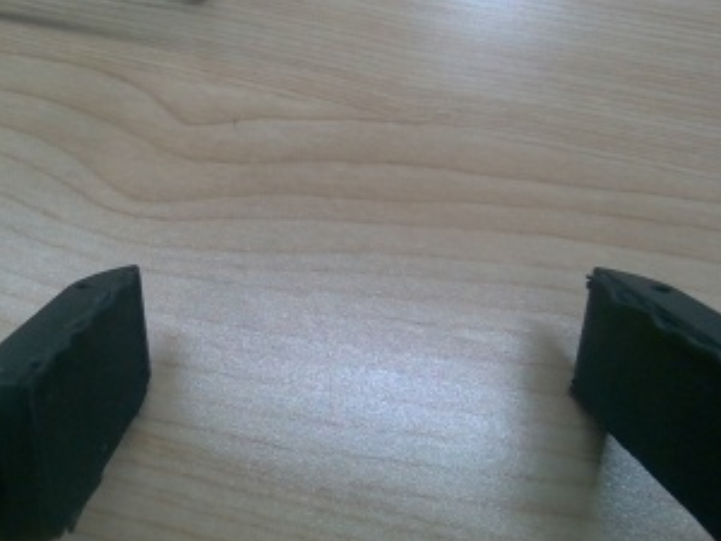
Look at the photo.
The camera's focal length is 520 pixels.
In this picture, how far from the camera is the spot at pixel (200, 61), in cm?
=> 14.0 cm.
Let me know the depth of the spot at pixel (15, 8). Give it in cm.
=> 14.5 cm.
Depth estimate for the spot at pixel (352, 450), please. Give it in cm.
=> 9.8 cm.
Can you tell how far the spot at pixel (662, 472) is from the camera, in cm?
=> 7.6 cm.
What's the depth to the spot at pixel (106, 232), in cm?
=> 11.4 cm.
